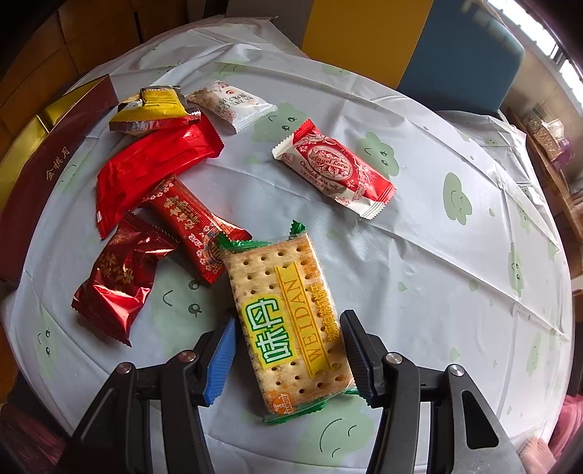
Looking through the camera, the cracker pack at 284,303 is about 11 cm away.
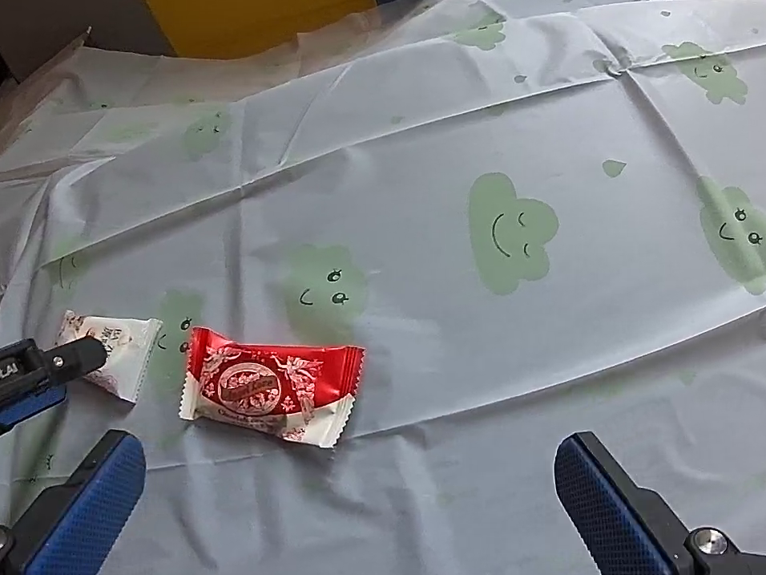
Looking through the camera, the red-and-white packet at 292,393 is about 22 cm away.
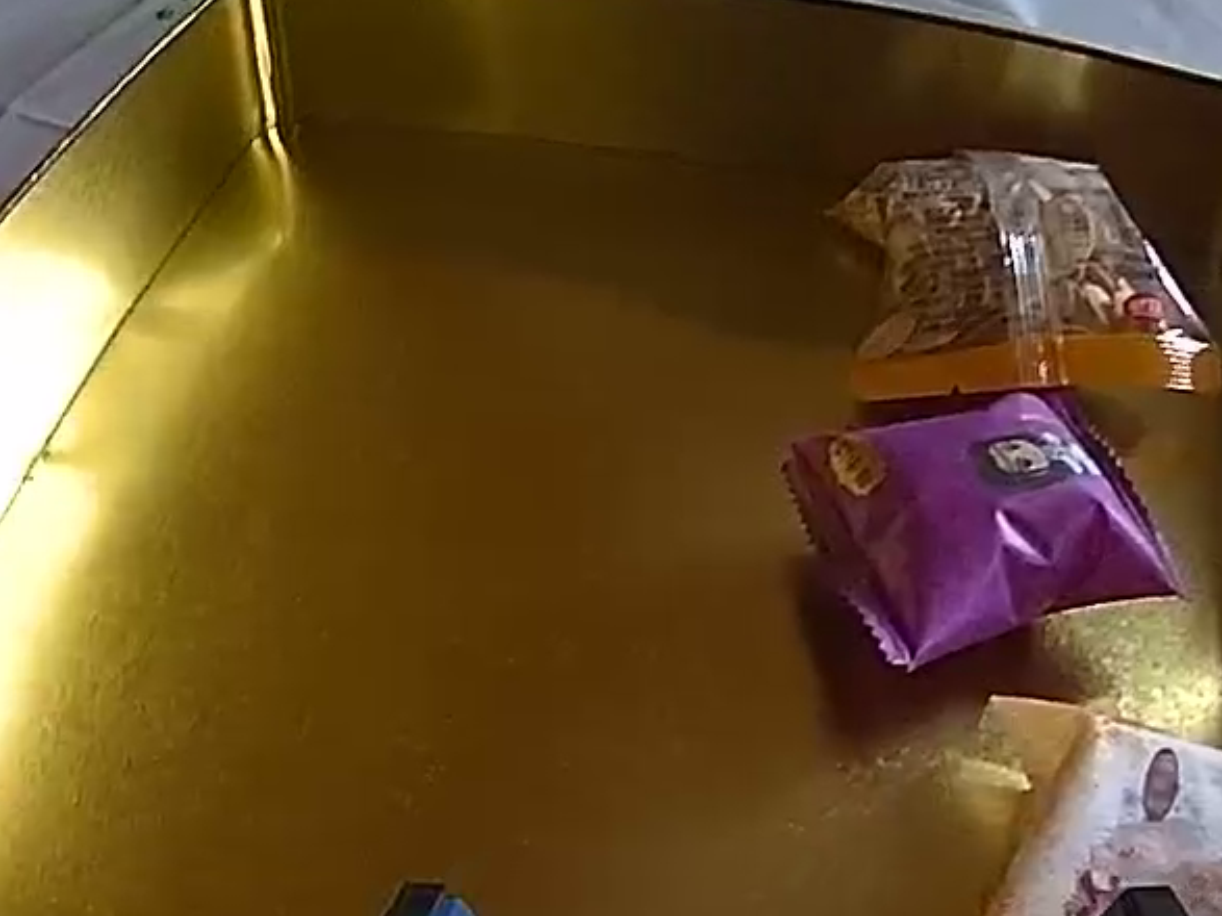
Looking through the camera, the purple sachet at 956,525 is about 21 cm away.
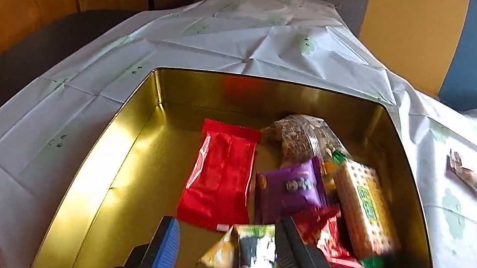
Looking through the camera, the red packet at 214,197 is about 23 cm away.
